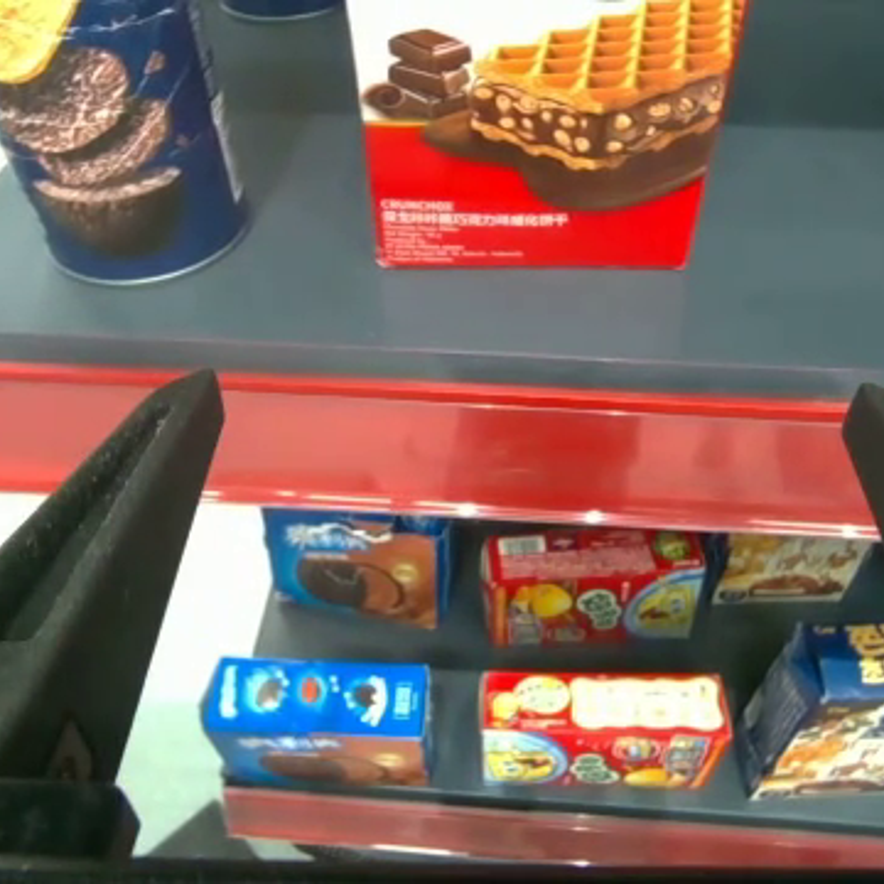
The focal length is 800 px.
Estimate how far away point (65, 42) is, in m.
0.20
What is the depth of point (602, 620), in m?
0.56
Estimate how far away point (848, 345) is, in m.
0.23
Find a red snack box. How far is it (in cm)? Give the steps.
Position in the image: (585, 728)
Edges: (481, 727), (729, 732)
Size in pixels = √((729 - 481)² + (732 - 727)²) = 248 px
Physical size ≈ 14.7 cm
Depth = focal length · physical size / size in pixels = 800 · 14.7 / 248 = 47.4 cm
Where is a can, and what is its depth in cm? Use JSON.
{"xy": [89, 69], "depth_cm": 20.3}
